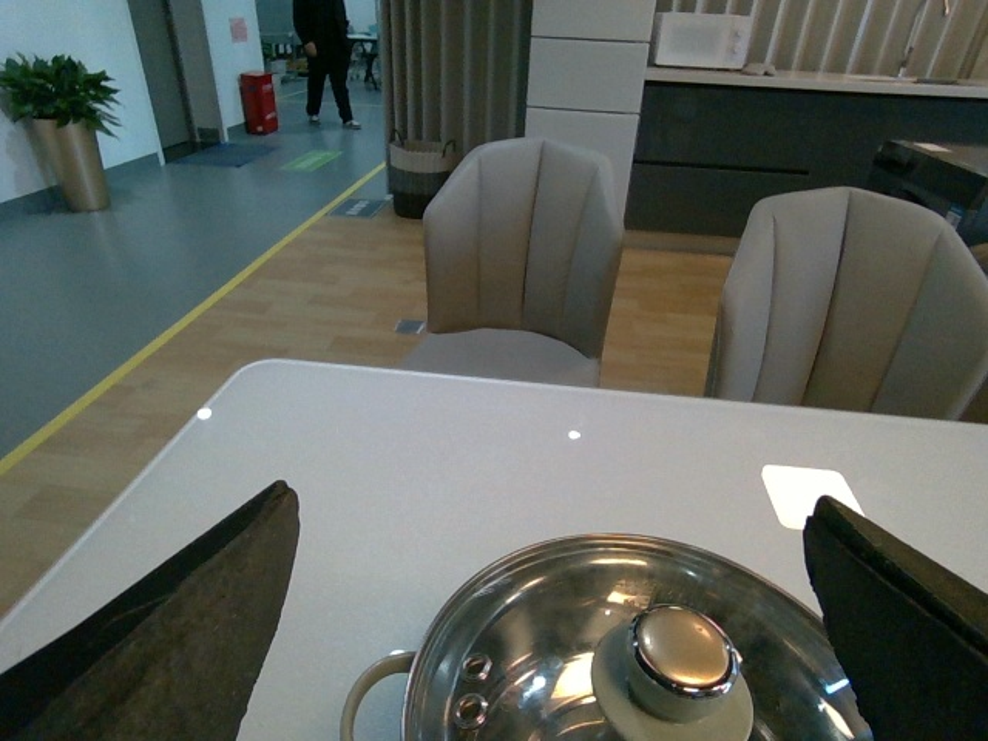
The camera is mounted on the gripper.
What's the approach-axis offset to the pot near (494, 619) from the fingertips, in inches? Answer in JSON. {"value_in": 6.0}
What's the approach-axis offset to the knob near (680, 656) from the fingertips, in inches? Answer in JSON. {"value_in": 3.4}
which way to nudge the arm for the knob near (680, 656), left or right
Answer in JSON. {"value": "right"}
